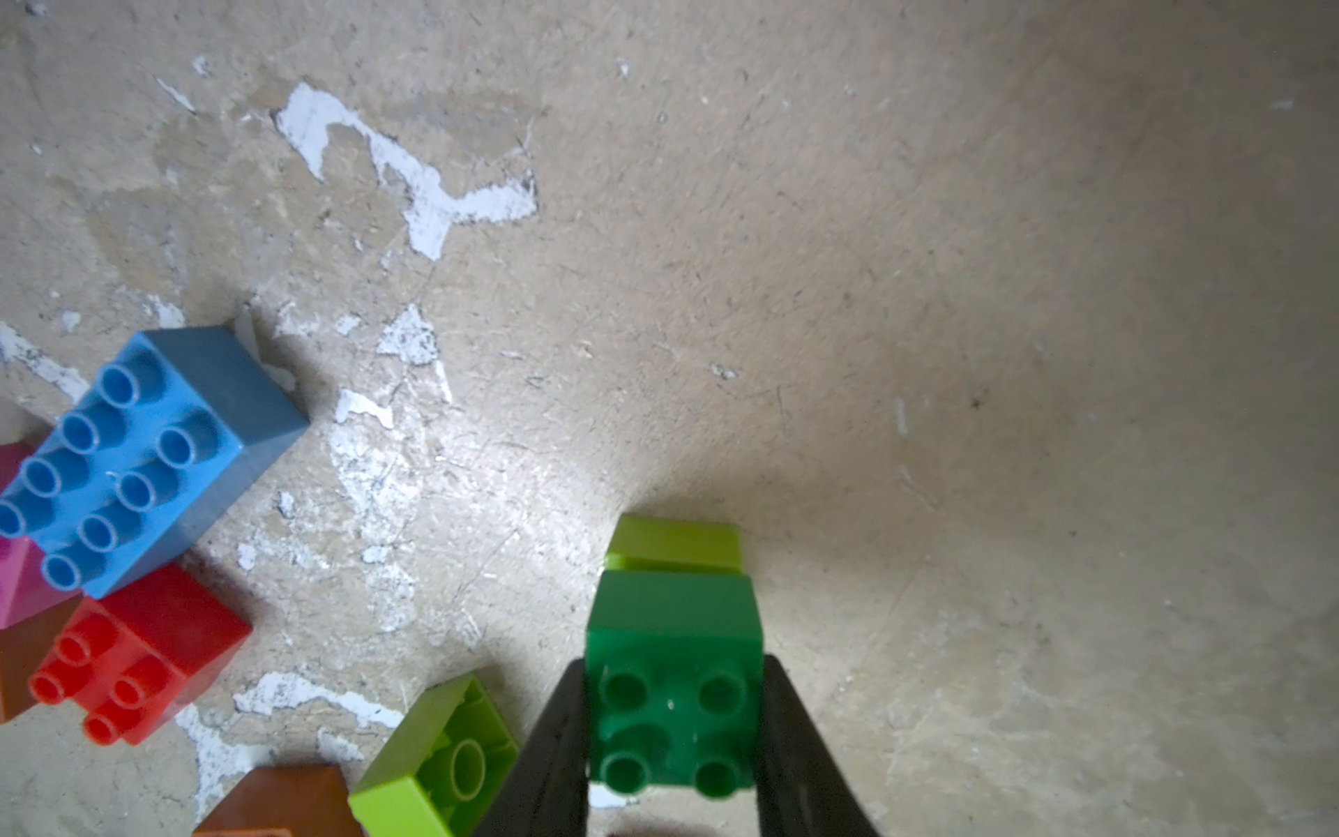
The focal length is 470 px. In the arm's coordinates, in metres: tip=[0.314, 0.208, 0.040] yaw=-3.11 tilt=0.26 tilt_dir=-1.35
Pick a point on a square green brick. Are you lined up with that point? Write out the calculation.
Square green brick: at (676, 626)
Going straight down, the gripper lands at: (669, 685)
Error right in the image ≈ 0.002 m
Error up in the image ≈ 0.018 m
Image right, in the arm's axes = (cos(yaw), sin(yaw)) = (cos(-3.11), sin(-3.11)) = (-1.000, -0.032)
Image up, in the arm's axes = (-sin(yaw), cos(yaw)) = (0.032, -1.000)
Move = error right · image right + error up · image up = 0.002 · (-1.000, -0.032) + 0.018 · (0.032, -1.000) = (-0.001, -0.018) m
Goal = tip + move = (0.314, 0.208) + (-0.001, -0.018) = (0.313, 0.190) m
Length of the move = √((-0.001)² + (-0.018)²) = 0.018 m
Lined up (within 0.02 m)? 0.018 < 0.02, so yes
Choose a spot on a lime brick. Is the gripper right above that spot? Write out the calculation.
Lime brick: at (648, 545)
Going straight down, the gripper lands at: (669, 685)
Error right in the image ≈ -0.005 m
Error up in the image ≈ 0.019 m
Image right, in the arm's axes = (cos(yaw), sin(yaw)) = (cos(-3.11), sin(-3.11)) = (-1.000, -0.032)
Image up, in the arm's axes = (-sin(yaw), cos(yaw)) = (0.032, -1.000)
Move = error right · image right + error up · image up = -0.005 · (-1.000, -0.032) + 0.019 · (0.032, -1.000) = (0.006, -0.019) m
Goal = tip + move = (0.314, 0.208) + (0.006, -0.019) = (0.320, 0.189) m
Length of the move = √(0.006² + (-0.019)²) = 0.01992 m
Lined up (within 0.02 m)? 0.01992 < 0.02, so yes
